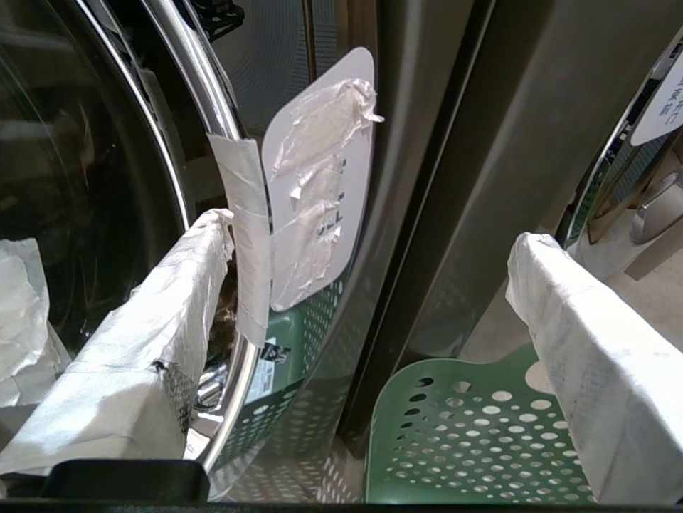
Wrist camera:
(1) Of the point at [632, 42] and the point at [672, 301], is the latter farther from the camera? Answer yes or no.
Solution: Yes
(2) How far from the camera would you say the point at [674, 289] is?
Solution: Estimated at 103.0 centimetres.
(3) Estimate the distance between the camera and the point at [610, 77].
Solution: Around 23.0 centimetres.
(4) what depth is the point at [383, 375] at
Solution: Roughly 43.8 centimetres.
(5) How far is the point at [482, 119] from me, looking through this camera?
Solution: Approximately 23.7 centimetres.
